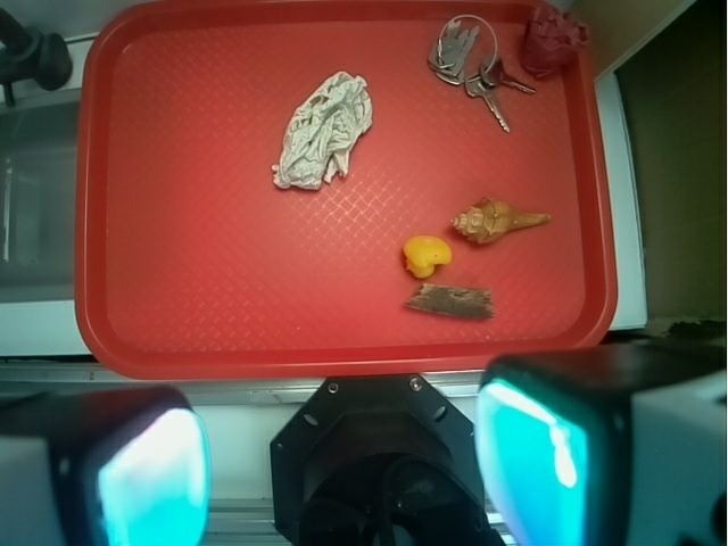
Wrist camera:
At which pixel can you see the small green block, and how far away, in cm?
No small green block in view.

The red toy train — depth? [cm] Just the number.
Not found.

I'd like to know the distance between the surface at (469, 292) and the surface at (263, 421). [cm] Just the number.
18

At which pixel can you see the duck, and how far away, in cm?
(427, 256), 26 cm

